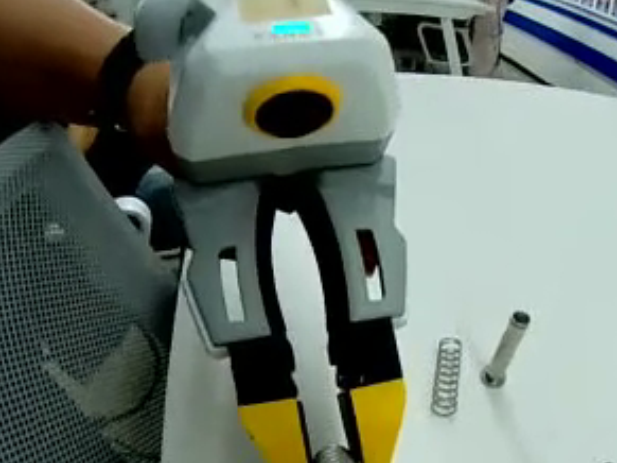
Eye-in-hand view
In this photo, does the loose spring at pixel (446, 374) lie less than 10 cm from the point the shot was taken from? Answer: no
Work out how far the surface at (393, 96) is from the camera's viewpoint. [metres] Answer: 0.133 m
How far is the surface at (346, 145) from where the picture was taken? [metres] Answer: 0.151 m
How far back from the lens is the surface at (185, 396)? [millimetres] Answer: 254 mm
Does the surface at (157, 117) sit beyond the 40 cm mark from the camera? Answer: no
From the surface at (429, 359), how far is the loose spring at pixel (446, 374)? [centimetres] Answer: 2.0 cm
